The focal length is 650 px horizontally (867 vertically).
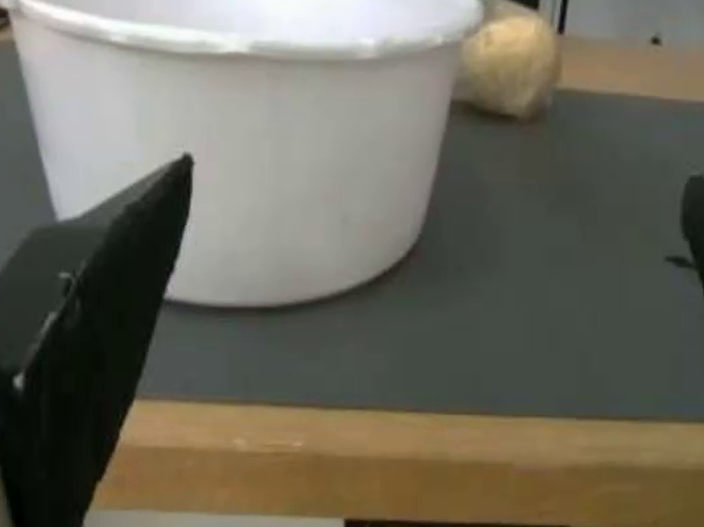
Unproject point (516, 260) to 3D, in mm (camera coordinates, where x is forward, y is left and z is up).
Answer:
(334, -87, 2)

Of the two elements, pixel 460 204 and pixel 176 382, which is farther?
pixel 460 204

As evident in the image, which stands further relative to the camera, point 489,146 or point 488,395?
point 489,146

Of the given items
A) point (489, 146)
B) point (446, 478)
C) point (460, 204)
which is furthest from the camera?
point (489, 146)

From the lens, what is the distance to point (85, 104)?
24.7cm

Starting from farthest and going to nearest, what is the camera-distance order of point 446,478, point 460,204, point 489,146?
1. point 489,146
2. point 460,204
3. point 446,478

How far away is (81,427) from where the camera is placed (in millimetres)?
95

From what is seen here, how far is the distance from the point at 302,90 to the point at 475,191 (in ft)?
0.63

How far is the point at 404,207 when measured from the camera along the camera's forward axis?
0.30m

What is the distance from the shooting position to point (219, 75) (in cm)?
22.7

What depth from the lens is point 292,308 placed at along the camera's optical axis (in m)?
0.29

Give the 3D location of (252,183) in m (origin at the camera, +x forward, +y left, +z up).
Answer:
(0.252, 0.038, 0.024)

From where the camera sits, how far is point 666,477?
239 mm

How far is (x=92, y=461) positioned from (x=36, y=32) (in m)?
0.19

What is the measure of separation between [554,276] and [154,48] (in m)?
0.21

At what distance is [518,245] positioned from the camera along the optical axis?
0.35 meters

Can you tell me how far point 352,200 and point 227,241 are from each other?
5.3 centimetres

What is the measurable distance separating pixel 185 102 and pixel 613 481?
7.52 inches

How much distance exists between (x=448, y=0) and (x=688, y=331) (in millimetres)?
174

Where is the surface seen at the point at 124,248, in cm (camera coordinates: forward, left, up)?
(10.5, 3.6, 0.2)

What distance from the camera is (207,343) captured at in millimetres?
269

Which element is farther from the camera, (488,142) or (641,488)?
(488,142)

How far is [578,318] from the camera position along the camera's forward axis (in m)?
0.30
